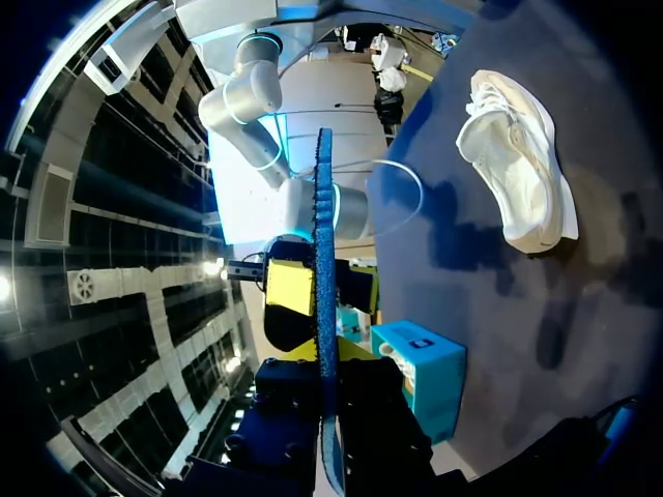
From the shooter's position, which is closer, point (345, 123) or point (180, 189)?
point (345, 123)

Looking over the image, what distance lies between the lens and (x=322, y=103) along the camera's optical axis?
208.2 centimetres

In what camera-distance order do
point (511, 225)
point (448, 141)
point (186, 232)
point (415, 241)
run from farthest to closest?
1. point (186, 232)
2. point (415, 241)
3. point (448, 141)
4. point (511, 225)

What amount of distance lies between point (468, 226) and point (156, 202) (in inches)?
188.21

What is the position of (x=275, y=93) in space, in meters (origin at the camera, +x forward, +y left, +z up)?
(0.372, 0.118, 0.347)

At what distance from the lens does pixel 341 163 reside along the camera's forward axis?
2204 mm

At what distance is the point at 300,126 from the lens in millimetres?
2128

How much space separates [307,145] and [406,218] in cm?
184.1

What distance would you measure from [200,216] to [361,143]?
4.29 metres

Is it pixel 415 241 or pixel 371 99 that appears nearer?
pixel 415 241

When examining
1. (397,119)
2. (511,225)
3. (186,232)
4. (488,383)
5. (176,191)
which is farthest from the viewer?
(186,232)

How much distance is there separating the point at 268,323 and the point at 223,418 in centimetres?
631.1

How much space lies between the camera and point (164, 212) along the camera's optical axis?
11.420 ft

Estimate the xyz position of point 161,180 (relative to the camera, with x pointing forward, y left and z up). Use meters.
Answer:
(3.314, 3.432, 1.490)

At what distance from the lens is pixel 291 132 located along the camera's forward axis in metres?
2.13

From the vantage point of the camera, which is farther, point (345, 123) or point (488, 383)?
point (345, 123)

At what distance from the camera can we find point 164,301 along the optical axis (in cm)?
331.8

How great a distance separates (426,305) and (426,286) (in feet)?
0.20

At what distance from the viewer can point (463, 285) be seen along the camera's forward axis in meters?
0.42

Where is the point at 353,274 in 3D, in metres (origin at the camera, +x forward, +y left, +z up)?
(0.214, -0.024, -0.021)

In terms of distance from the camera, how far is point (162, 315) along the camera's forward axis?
319.7cm

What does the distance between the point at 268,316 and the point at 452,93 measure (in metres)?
0.54

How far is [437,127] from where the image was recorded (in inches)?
16.56
